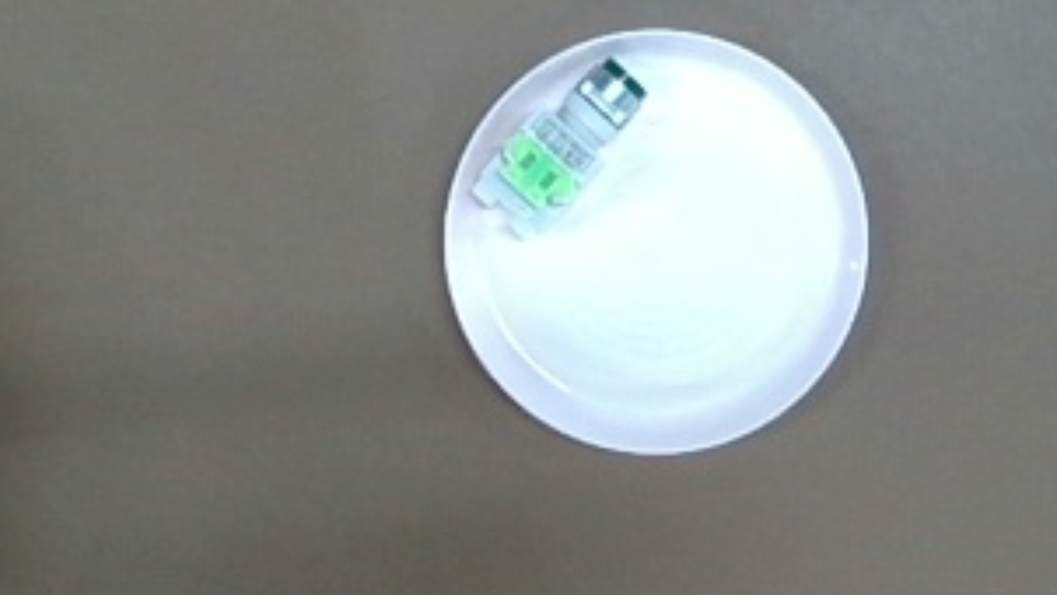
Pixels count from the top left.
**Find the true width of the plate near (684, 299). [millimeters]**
approximately 184 mm

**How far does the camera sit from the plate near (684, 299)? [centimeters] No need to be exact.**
approximately 60 cm

